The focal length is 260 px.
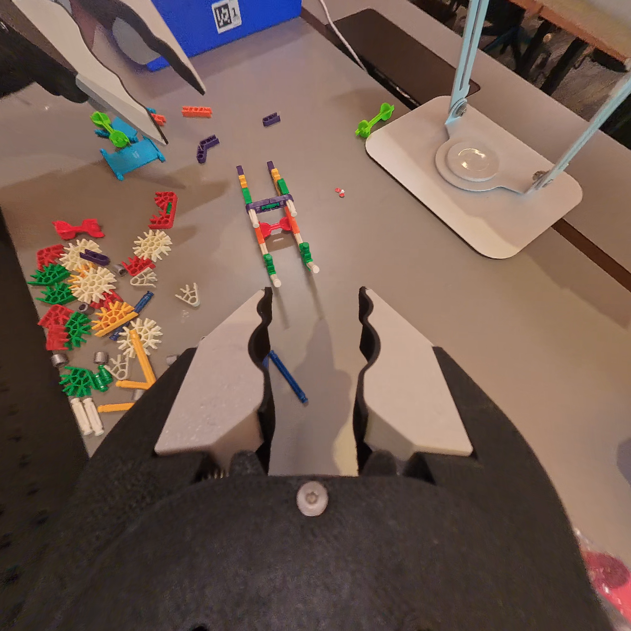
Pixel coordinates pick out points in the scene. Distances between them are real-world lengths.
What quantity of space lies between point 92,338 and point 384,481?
29.9cm

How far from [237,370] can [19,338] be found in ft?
0.926

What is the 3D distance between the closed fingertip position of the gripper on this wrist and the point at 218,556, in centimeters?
12.3

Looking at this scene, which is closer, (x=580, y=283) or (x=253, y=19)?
(x=580, y=283)

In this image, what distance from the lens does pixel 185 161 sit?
328mm

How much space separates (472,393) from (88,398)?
0.944 ft

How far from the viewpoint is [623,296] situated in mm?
266

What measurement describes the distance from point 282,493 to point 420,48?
0.595 meters

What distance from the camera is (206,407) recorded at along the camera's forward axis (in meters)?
0.070

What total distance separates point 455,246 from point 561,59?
6.091 ft

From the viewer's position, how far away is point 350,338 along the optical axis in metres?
0.252

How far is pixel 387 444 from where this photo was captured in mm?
68

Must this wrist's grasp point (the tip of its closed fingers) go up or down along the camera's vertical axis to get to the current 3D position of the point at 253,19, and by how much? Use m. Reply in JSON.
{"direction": "up", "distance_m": 0.438}

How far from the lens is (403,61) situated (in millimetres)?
397

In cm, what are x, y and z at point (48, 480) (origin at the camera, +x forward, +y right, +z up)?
(19.3, -19.5, -12.1)

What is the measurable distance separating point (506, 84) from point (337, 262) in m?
0.384

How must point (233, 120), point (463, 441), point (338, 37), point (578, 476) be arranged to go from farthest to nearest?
point (338, 37) > point (233, 120) > point (578, 476) > point (463, 441)

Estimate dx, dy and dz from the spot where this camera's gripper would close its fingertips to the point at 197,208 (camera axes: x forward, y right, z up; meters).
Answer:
(0.151, -0.136, 0.107)

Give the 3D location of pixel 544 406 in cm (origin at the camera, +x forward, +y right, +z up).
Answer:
(23.0, 19.9, -7.9)

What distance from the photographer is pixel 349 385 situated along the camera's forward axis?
237 mm

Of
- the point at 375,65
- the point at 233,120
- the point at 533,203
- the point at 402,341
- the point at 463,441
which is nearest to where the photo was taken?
the point at 463,441

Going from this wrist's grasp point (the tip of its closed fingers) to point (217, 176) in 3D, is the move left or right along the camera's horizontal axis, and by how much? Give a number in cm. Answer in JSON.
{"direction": "left", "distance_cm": 11.9}

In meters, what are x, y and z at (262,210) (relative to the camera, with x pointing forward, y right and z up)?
(0.262, -0.053, 0.104)

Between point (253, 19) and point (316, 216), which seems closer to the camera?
point (316, 216)

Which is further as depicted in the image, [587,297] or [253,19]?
[253,19]

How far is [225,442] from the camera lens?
0.063 metres

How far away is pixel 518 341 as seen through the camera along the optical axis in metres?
0.251
